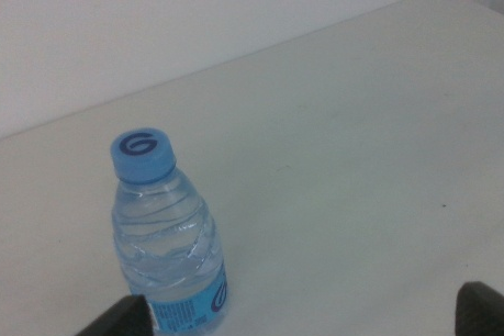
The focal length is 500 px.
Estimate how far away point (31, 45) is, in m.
0.495
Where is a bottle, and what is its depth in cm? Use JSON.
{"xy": [165, 230], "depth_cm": 27.6}
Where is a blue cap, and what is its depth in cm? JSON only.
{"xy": [141, 148], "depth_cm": 26.6}
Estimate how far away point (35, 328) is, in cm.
38.5
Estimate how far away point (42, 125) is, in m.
0.551
